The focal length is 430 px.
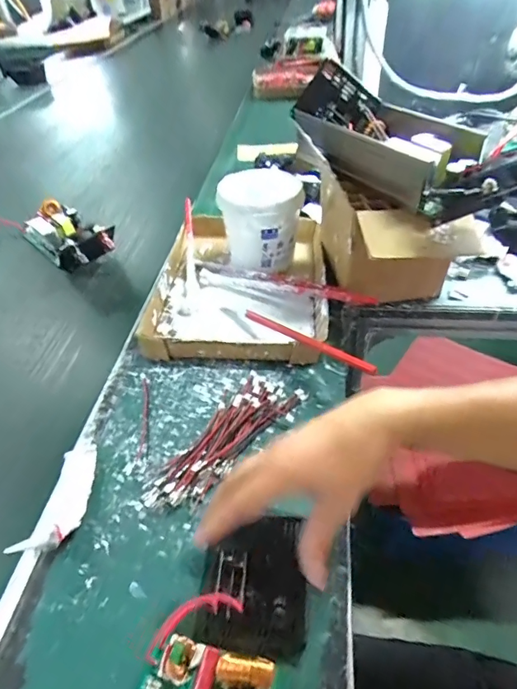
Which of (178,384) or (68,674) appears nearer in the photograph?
(68,674)

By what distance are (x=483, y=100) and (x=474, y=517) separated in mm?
843

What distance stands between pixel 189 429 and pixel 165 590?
158 mm

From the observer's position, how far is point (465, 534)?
0.782 m

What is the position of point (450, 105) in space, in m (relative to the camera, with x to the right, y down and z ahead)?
(0.406, -0.506, 0.918)

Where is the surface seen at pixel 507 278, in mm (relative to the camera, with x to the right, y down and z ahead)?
(355, -94, 618)

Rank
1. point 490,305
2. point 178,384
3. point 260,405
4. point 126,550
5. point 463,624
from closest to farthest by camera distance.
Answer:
point 126,550
point 260,405
point 178,384
point 490,305
point 463,624

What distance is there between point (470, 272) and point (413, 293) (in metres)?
0.108

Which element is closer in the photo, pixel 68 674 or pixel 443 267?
pixel 68 674

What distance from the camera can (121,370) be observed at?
54.5 centimetres

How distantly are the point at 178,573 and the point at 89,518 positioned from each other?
0.101m

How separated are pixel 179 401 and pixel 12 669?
26.8cm

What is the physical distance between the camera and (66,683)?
319mm

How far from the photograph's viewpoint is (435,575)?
0.931m

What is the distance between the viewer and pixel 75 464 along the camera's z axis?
1.437ft

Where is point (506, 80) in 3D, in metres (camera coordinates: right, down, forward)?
(0.566, -0.604, 0.992)

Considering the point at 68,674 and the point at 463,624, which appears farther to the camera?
the point at 463,624

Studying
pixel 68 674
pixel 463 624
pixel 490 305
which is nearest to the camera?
pixel 68 674

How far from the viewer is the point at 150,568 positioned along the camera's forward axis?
14.66 inches

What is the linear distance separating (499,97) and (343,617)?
3.244ft

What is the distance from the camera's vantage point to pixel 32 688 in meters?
0.318

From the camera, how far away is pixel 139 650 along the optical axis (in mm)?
334

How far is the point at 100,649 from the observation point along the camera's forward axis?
1.094ft
